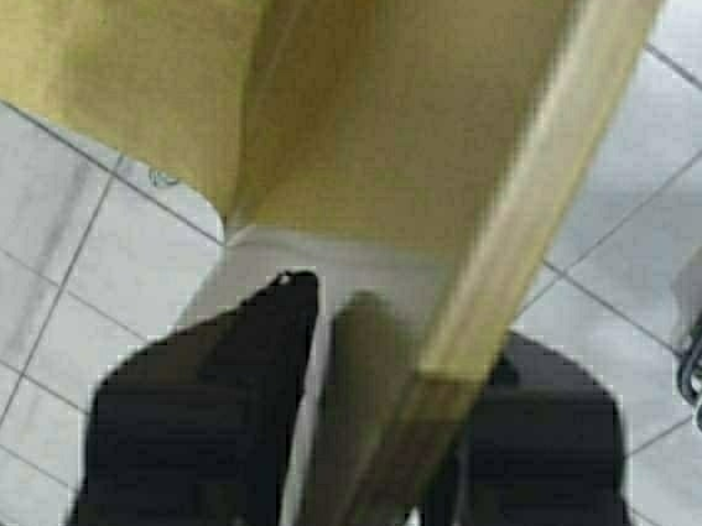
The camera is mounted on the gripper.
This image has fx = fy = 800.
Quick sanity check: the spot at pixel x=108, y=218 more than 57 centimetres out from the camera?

Yes.

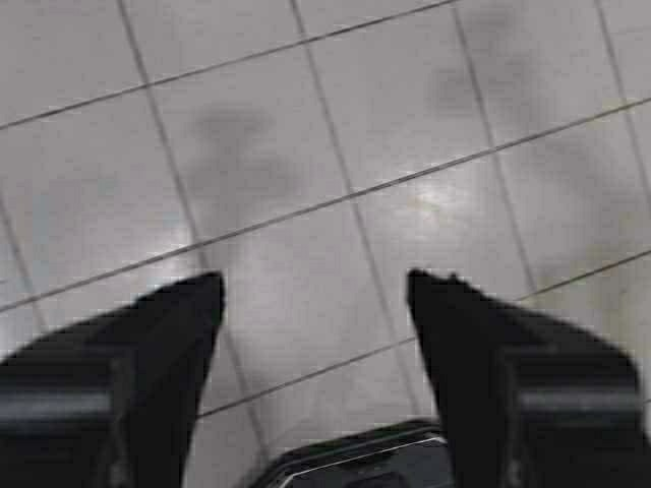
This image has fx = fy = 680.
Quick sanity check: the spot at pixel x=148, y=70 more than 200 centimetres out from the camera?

No.

